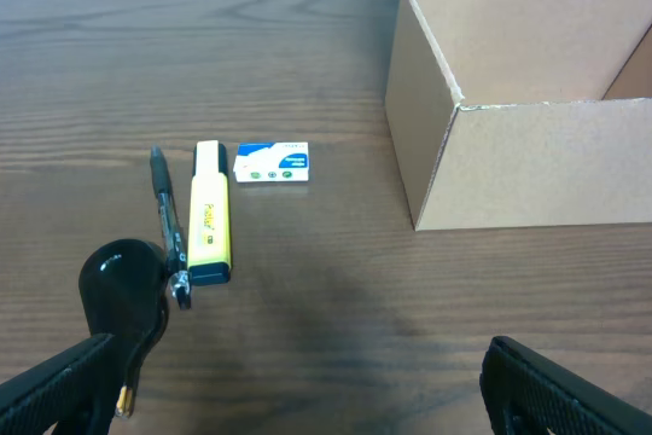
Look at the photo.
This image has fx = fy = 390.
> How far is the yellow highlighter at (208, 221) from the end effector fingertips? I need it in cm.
About 16.6 centimetres from the yellow highlighter at (208, 221).
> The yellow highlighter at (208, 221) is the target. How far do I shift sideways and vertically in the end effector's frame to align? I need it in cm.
You'd move 5.7 centimetres to the left and 3.9 centimetres down.
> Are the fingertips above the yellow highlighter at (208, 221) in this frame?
No.
